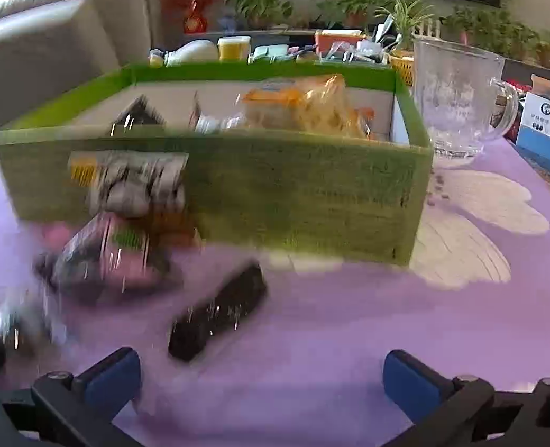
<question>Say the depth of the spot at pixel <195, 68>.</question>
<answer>approximately 36.7 centimeters</answer>
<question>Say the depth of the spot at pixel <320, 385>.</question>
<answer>approximately 14.0 centimeters</answer>
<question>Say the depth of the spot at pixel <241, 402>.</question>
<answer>approximately 13.3 centimeters</answer>
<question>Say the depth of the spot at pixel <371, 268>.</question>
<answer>approximately 19.8 centimeters</answer>
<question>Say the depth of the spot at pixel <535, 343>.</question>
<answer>approximately 14.9 centimeters</answer>
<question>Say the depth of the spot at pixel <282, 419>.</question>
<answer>approximately 12.7 centimeters</answer>
